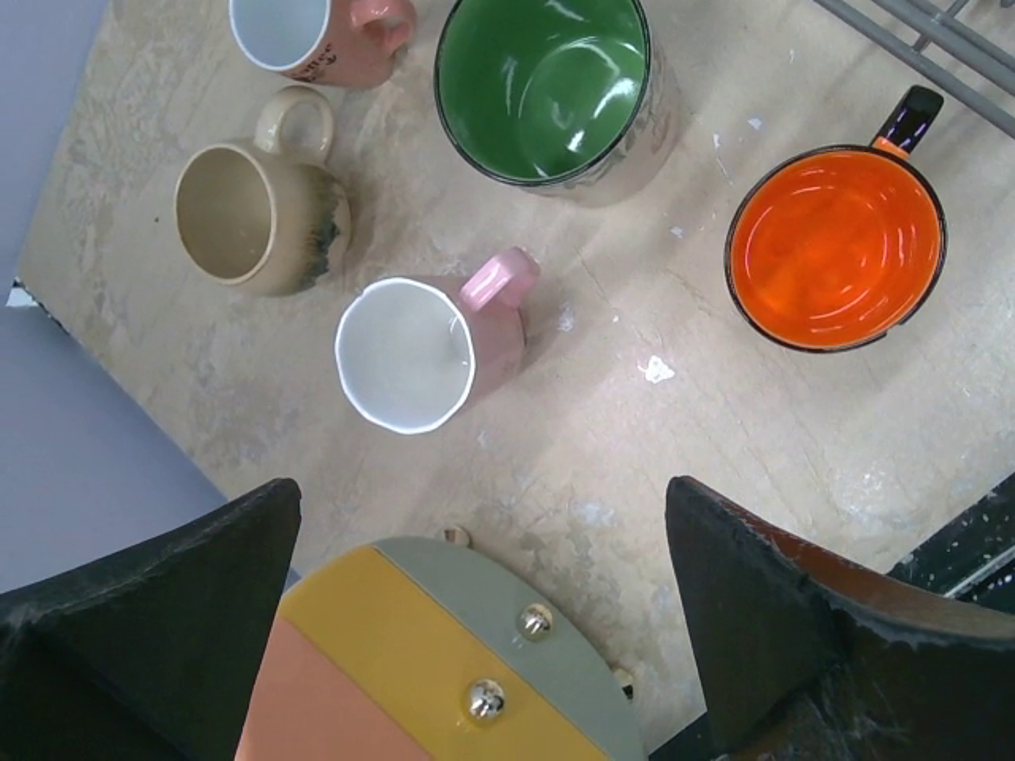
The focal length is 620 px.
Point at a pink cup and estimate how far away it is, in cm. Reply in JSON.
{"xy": [424, 344], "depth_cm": 40.5}
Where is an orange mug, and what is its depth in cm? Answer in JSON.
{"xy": [836, 241], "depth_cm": 33.4}
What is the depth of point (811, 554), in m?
0.094
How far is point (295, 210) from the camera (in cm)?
37.3
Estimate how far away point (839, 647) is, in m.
0.071
